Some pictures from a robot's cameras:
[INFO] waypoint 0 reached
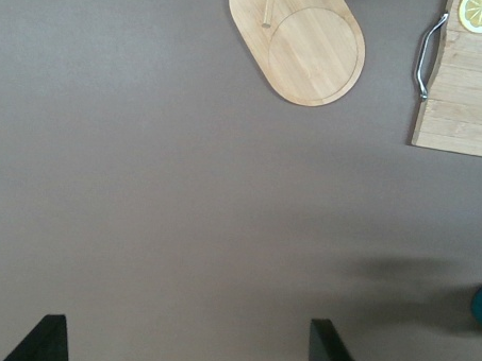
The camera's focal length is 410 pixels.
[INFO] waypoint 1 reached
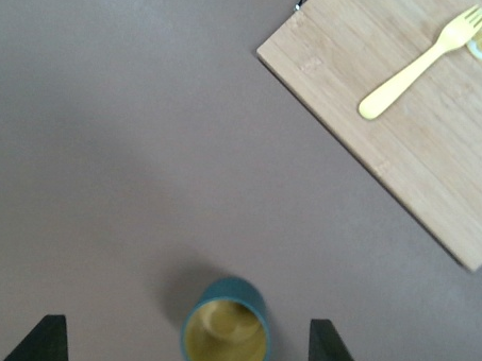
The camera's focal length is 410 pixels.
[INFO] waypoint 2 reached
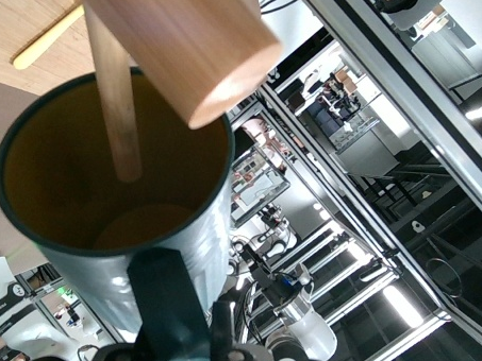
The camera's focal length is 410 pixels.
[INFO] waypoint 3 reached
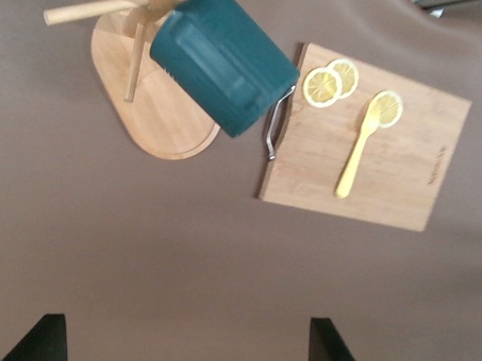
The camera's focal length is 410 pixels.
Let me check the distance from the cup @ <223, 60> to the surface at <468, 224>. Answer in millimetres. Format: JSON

{"estimate_mm": 735}

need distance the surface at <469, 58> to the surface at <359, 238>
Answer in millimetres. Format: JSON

{"estimate_mm": 353}

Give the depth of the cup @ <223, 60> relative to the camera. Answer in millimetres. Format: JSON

{"estimate_mm": 250}

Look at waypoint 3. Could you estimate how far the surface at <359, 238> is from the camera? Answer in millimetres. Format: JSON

{"estimate_mm": 732}

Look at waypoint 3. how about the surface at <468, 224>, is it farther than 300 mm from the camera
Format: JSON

{"estimate": true}

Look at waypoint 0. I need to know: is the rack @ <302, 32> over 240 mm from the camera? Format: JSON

{"estimate": true}

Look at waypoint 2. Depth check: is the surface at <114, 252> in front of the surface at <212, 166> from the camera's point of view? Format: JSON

{"estimate": true}

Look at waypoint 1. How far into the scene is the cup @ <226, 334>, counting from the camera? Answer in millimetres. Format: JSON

{"estimate_mm": 451}

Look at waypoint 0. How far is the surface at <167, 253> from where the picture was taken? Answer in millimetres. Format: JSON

{"estimate_mm": 617}

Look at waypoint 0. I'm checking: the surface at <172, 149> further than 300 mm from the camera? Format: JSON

{"estimate": true}

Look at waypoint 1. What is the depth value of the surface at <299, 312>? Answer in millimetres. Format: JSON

{"estimate_mm": 463}

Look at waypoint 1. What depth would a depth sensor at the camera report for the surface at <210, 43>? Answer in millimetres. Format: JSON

{"estimate_mm": 471}

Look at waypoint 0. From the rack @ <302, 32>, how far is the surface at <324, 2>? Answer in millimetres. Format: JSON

{"estimate_mm": 45}

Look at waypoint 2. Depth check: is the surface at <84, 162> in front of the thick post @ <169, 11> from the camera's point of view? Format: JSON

{"estimate": false}

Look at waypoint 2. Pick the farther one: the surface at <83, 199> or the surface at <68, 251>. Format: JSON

{"estimate": "surface at <83, 199>"}

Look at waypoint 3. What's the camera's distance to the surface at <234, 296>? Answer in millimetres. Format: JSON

{"estimate_mm": 670}

